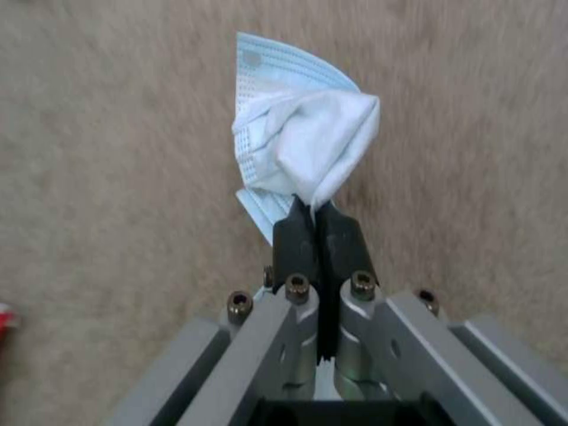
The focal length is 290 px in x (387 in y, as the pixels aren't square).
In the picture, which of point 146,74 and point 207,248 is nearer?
point 207,248

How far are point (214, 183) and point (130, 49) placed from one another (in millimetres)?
111

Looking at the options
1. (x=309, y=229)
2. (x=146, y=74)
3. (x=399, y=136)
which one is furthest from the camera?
(x=146, y=74)

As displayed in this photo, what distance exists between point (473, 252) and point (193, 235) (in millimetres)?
147

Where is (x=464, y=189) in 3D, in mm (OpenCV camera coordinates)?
(90, -8, 146)

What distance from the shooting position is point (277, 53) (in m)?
0.149

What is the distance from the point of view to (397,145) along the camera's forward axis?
0.520 ft

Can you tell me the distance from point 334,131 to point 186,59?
4.89 inches

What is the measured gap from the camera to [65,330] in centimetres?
16.3

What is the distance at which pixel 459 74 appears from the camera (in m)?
0.160

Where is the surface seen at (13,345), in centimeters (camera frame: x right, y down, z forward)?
(-16.1, 6.0, 16.7)

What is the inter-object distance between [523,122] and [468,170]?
3.3cm

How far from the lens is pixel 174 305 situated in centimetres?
15.6

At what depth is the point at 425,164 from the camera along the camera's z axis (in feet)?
0.503

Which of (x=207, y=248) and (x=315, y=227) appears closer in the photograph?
(x=315, y=227)

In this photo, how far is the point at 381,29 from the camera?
17.6 centimetres

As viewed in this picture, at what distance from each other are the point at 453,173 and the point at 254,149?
4.06 inches

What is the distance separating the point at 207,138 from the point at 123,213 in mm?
63

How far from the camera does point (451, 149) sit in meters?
0.152

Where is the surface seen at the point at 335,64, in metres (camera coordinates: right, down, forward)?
(0.030, -0.067, 0.176)

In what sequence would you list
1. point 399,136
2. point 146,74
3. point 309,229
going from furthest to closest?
point 146,74 > point 399,136 > point 309,229

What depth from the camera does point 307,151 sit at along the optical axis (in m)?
0.134
